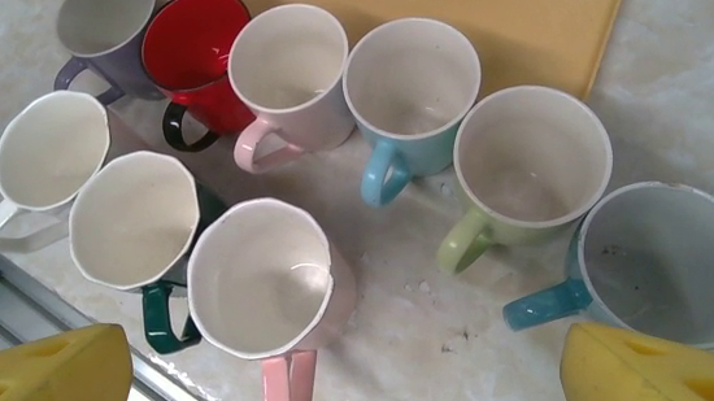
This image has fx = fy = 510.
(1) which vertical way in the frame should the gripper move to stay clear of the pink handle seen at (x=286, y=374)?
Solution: up
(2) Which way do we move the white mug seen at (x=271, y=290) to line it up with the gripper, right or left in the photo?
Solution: right
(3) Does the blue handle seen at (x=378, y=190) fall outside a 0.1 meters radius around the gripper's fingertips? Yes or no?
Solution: yes
